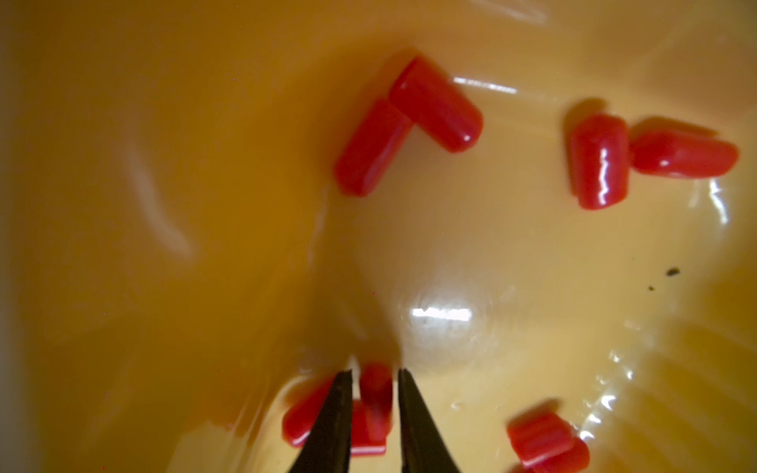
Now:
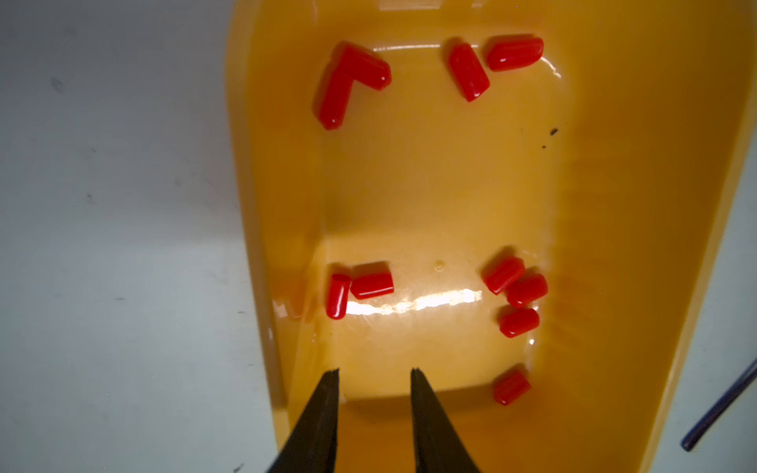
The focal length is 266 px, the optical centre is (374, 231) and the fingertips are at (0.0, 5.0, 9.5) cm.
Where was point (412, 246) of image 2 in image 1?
[425, 375]
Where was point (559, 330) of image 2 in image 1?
out of view
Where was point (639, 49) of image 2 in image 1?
out of view
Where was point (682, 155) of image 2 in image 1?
out of view
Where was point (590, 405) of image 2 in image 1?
out of view
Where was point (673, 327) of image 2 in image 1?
out of view
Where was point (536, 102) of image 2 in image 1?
[668, 228]
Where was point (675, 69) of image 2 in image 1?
out of view
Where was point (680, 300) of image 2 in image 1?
out of view
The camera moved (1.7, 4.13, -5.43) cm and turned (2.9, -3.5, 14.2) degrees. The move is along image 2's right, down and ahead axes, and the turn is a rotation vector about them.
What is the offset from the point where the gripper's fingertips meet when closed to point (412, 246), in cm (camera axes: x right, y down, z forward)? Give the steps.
Same point in image 1: (425, 375)
Lens distortion: small
Corrected for the turn = (425, 375) rotated by (-2.9, 3.5, -14.2) degrees = (481, 376)
Disparity in y = 376 - 246 = 130 px
Pixels from centre = 376 - 231 = 145 px
Depth = (focal length * move down - pixels from centre * move ahead) / disparity = (266 * 4.13 - 145 * (-5.43)) / 130 = (1098.58 - (-787.35)) / 130 = 1885.93 / 130 = 14.5 cm
Right of the camera = (x - centre x) * depth / focal length = (412 - 374) * 14.5 / 266 = 2.1 cm
Down from the camera = (y - centre y) * depth / focal length = (246 - 231) * 14.5 / 266 = 0.8 cm
From the fingertips = (right, down, depth) - fingertips = (2.1, 0.8, 14.5) - (0.0, 5.0, 9.5) = (2.1, -4.2, 5.0) cm
If I closed now, would that point be between the fingertips? no
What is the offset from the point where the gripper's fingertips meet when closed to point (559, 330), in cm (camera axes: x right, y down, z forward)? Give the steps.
Same point in image 1: out of view, so can't triangulate
Estimated depth ~ 16.2 cm
Right of the camera ~ 11.3 cm
Down from the camera ~ 5.7 cm
From the fingertips = (right, down, depth) - fingertips = (11.3, 5.7, 16.2) - (0.0, 5.0, 9.5) = (11.3, 0.7, 6.7) cm
If I closed now, would that point be between the fingertips? no
